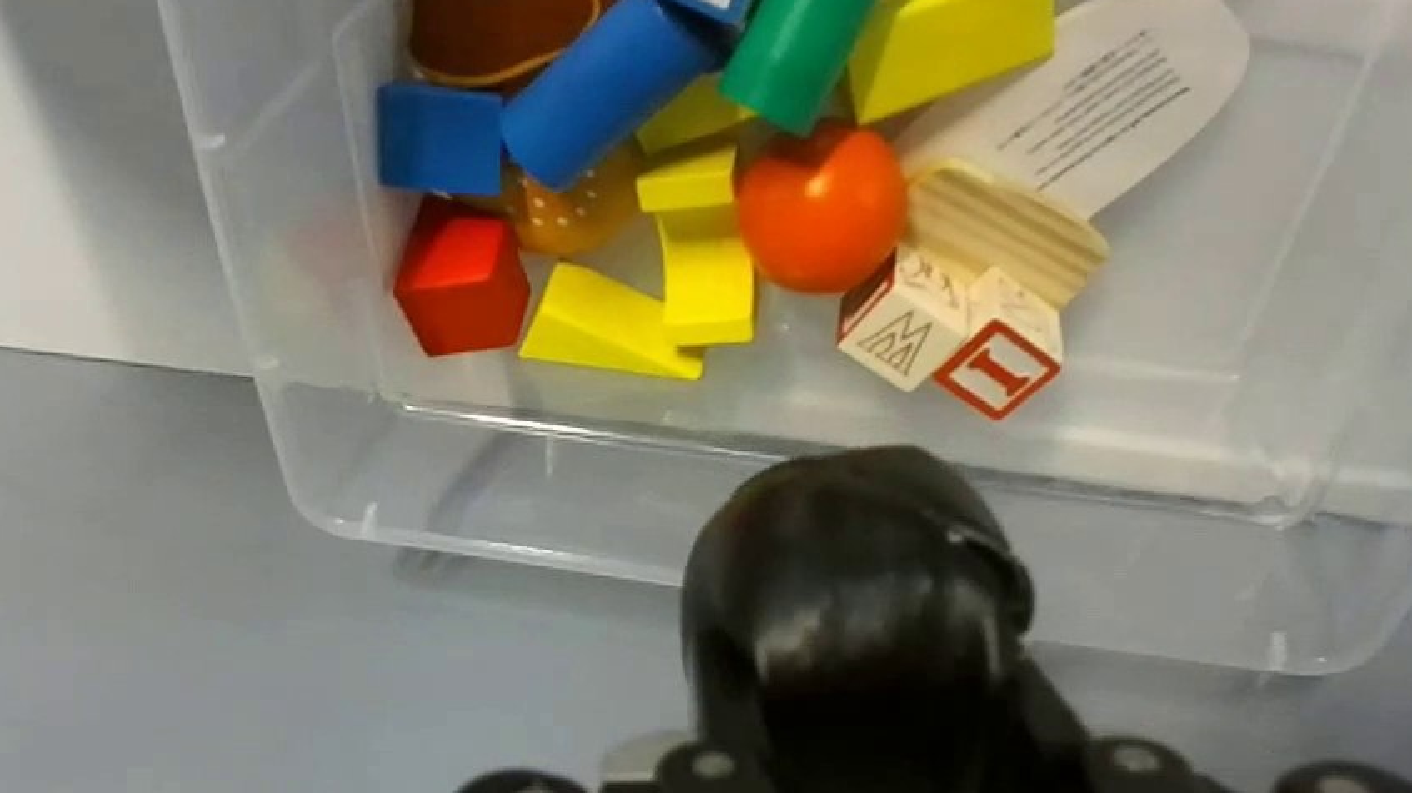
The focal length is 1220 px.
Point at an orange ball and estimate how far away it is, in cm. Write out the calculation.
Pixel: (822, 189)
Edge pixels: (742, 237), (906, 182)
Size in pixels = √((906 − 742)² + (237 − 182)²) = 173 px
Real size ≈ 5.1 cm
Depth = focal length × real size ÷ size in pixels = 1220 × 5.1 ÷ 173 = 36.0 cm
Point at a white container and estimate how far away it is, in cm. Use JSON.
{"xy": [1407, 250], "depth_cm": 39.1}
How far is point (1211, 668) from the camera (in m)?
0.46
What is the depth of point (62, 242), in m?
0.48
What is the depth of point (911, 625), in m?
0.16
